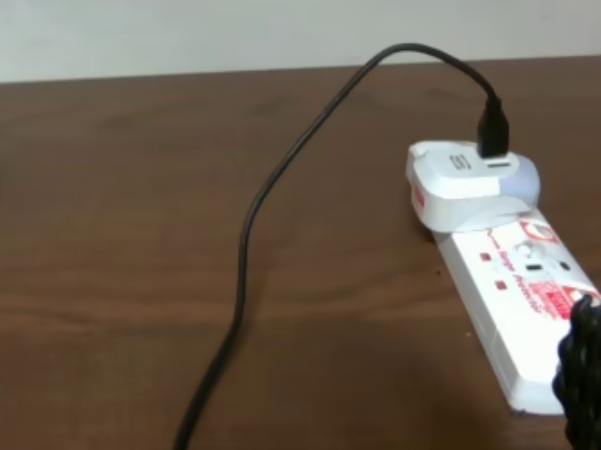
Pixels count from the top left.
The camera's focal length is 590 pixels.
### Still short of the white adapter block at (522, 281) after the jaws advance 24 cm straight ahead? (Y/N)
N

### Does the white adapter block at (522, 281) appear on the right-hand side relative to the gripper? (Y/N)
Y

